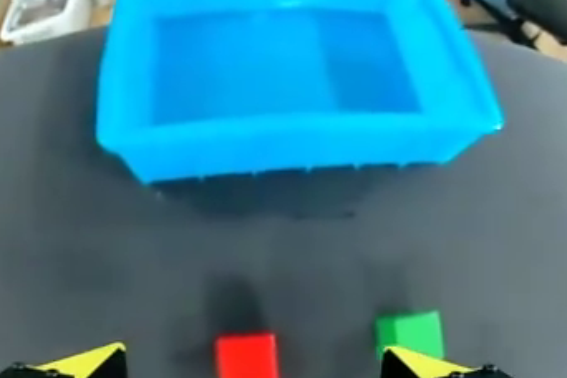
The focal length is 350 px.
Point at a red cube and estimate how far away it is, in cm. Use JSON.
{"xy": [247, 360], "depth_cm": 17.2}
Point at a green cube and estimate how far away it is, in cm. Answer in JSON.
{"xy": [408, 335], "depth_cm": 17.7}
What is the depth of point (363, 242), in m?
0.22
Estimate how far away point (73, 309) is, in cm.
19.8
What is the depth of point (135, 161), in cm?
18.7
